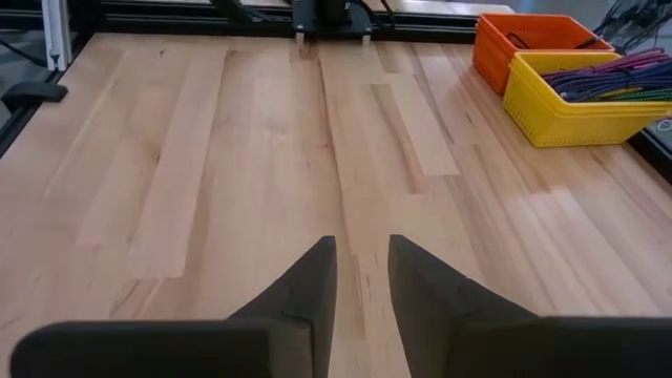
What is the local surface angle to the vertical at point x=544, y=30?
Around 9°
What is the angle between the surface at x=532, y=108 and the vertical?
Around 12°
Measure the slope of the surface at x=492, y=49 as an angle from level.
Around 78°
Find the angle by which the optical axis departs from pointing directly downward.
Around 41°
